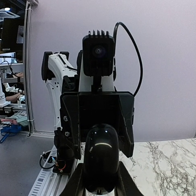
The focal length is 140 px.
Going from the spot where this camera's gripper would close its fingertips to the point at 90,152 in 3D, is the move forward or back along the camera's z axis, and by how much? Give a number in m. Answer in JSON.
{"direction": "back", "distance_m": 0.022}

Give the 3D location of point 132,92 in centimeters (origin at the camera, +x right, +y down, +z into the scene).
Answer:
(17.3, -2.7, 69.0)

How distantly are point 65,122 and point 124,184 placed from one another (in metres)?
0.12

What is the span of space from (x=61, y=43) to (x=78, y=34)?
0.09 m

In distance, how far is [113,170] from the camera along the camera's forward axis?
7.0 cm

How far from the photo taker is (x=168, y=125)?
739 mm

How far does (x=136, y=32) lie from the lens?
627mm

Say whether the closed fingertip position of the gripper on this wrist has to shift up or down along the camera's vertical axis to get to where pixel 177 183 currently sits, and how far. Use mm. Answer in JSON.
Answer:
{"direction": "down", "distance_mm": 253}

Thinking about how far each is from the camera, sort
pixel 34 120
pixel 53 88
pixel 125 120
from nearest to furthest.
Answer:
pixel 125 120 < pixel 53 88 < pixel 34 120

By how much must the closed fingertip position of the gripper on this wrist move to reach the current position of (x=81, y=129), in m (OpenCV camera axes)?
(-0.025, -0.007, 0.097)

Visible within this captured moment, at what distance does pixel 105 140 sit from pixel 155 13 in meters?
0.76

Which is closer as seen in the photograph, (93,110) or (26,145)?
(93,110)

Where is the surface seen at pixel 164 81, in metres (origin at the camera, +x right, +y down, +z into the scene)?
(0.349, -0.087, 0.682)

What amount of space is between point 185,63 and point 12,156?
0.98 meters

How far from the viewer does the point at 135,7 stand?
0.59m

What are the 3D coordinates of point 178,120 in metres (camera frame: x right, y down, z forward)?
(0.474, 0.135, 0.733)

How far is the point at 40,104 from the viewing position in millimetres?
713

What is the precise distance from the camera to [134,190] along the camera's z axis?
2.34 inches

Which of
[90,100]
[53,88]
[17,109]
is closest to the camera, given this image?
[90,100]

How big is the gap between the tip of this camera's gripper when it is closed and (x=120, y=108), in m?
0.08

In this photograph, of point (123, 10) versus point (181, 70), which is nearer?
point (123, 10)

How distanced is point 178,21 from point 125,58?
385mm

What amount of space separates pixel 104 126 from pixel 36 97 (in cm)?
70.0

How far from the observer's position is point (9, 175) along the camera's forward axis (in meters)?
0.39

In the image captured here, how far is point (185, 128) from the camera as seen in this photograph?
746 mm

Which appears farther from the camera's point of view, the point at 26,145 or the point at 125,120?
the point at 26,145

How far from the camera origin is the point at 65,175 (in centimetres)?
44.4
